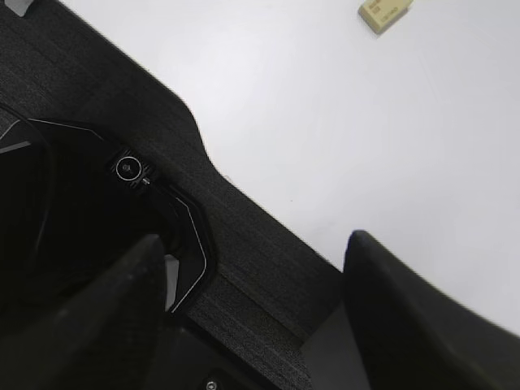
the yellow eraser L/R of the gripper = right
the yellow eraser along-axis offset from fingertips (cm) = 20
